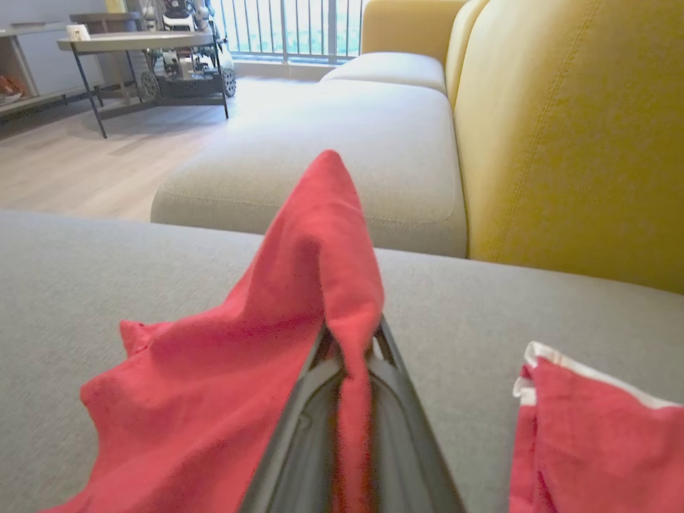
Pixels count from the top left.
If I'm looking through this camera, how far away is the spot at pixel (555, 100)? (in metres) About 0.409m
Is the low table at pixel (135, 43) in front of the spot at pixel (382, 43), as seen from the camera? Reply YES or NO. YES
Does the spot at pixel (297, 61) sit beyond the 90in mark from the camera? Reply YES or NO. YES
